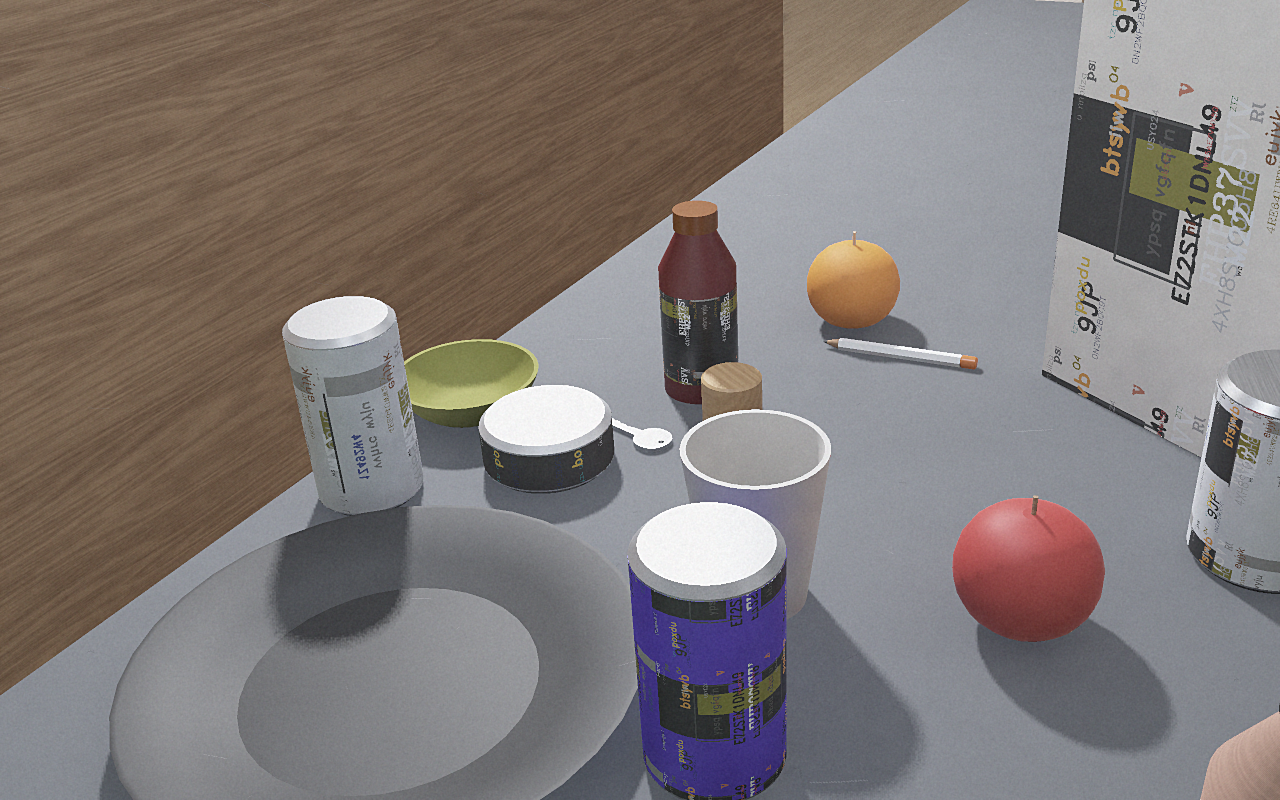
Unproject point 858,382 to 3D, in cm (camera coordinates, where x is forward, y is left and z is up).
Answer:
(87.5, -15.4, 1.2)

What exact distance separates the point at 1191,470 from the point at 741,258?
0.438 meters

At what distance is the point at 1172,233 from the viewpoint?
73.6cm

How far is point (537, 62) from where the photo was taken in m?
1.494

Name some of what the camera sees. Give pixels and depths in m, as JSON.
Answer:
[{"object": "bowl", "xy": [466, 379], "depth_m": 0.896}, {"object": "bottle", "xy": [696, 301], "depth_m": 0.822}]

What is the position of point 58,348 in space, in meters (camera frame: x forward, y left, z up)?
(1.000, 0.468, 0.041)

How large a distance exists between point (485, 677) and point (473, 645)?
0.087ft

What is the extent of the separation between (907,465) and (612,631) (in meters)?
0.246

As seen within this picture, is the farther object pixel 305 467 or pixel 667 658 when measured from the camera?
pixel 305 467

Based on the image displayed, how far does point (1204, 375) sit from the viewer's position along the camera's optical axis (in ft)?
2.446

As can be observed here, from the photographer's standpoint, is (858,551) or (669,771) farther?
(858,551)

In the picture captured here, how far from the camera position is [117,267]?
1.034 metres

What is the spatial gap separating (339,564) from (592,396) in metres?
0.198

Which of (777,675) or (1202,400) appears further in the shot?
(1202,400)

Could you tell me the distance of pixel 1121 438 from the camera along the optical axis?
791mm

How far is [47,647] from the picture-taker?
104.9 centimetres

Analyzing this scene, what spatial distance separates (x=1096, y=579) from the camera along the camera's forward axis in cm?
60.2

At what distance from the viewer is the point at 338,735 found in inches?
23.46
